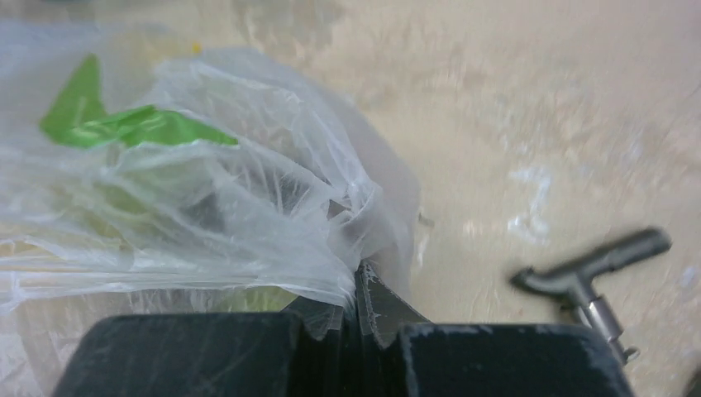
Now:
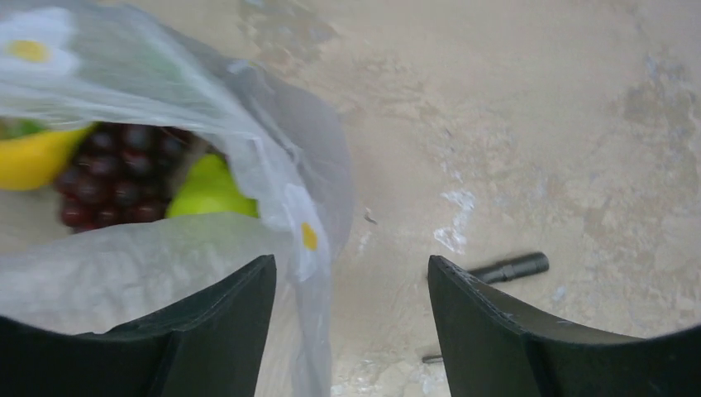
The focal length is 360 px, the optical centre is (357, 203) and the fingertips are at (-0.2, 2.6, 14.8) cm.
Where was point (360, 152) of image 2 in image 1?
[399, 142]
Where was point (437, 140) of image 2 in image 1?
[491, 109]
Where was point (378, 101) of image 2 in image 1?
[410, 77]
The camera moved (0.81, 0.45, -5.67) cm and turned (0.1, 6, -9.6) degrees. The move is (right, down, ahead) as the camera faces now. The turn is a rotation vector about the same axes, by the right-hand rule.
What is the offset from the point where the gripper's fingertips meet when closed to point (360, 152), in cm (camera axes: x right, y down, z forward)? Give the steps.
Same point in image 1: (399, 142)
Lens distortion: small
Corrected for the turn = (399, 142) rotated by (-0.1, -6, 9.6) degrees = (371, 148)
Disparity in x = 371 - 360 = 11 px
Pixels from centre = 371 - 357 = 14 px
Depth = (focal length * move right - pixels from centre * move ahead) / disparity = (360 * 0.81 - 14 * (-5.67)) / 11 = (291.6 - (-79.38)) / 11 = 370.98 / 11 = 33.7 cm
Right of the camera = (x - centre x) * depth / focal length = (360 - 357) * 33.7 / 360 = 0.3 cm
Down from the camera = (y - centre y) * depth / focal length = (152 - 203) * 33.7 / 360 = -4.8 cm
Offset = (right, down, depth) - fingertips = (0.3, -4.8, 33.7) - (-0.2, 2.6, 14.8) = (0.5, -7.4, 18.9) cm
Is that point where the fingertips would close? no
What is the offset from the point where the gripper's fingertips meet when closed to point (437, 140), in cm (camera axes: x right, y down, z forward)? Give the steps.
Same point in image 1: (491, 109)
Lens distortion: small
Corrected for the turn = (491, 109) rotated by (-0.1, -6, 9.6) degrees = (463, 133)
Disparity in x = 463 - 437 = 26 px
Pixels from centre = 463 - 357 = 106 px
Depth = (focal length * move right - pixels from centre * move ahead) / disparity = (360 * 0.81 - 106 * (-5.67)) / 26 = (291.6 - (-601.02)) / 26 = 892.62 / 26 = 34.3 cm
Right of the camera = (x - centre x) * depth / focal length = (437 - 357) * 34.3 / 360 = 7.6 cm
Down from the camera = (y - centre y) * depth / focal length = (140 - 203) * 34.3 / 360 = -6.0 cm
Offset = (right, down, depth) - fingertips = (7.6, -6.0, 34.3) - (-0.2, 2.6, 14.8) = (7.8, -8.6, 19.5) cm
Is that point where the fingertips would close? no
